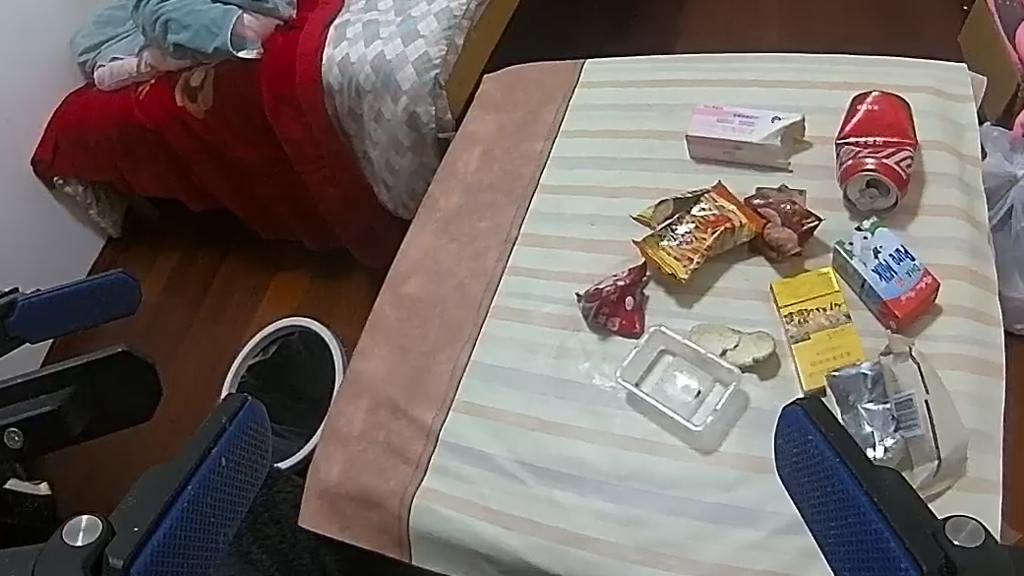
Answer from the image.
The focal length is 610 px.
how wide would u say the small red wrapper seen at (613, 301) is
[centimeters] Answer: approximately 5.7 cm
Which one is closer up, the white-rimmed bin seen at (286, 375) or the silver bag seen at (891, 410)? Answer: the silver bag
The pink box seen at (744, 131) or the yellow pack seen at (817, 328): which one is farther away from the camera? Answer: the pink box
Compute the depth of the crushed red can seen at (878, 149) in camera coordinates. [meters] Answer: approximately 0.464 m
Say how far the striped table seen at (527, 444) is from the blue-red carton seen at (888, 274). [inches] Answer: approximately 12.8 in
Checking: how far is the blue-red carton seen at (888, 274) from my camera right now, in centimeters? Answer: approximately 41.7 cm
